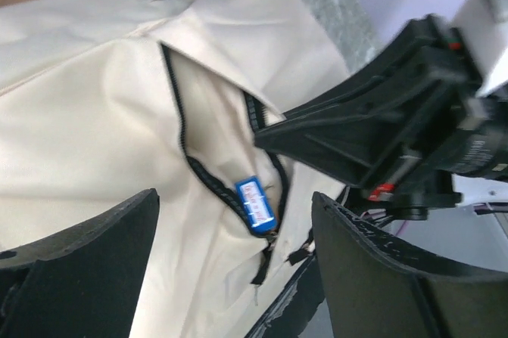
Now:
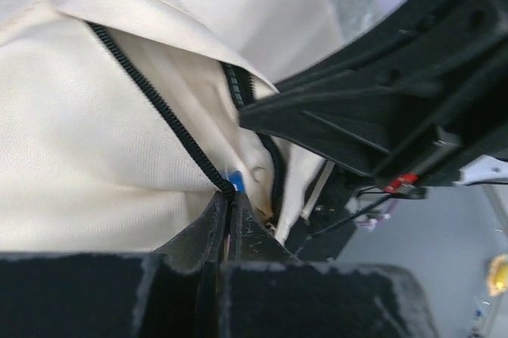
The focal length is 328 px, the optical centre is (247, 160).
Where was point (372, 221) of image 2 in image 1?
hidden
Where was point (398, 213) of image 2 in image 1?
[405, 240]
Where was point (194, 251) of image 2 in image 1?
on the gripper
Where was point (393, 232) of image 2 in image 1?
hidden
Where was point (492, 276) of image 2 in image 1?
out of view
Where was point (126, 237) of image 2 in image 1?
hidden
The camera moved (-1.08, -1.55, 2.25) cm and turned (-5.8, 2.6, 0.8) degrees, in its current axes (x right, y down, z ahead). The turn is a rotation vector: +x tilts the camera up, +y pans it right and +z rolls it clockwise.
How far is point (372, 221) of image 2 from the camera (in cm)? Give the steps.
Same point in image 1: hidden, so can't triangulate
Depth by eye ≈ 49.5 cm
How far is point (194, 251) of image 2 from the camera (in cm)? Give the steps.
Same point in image 1: it moves with the camera, so can't triangulate
Depth by eye ≈ 8.0 cm
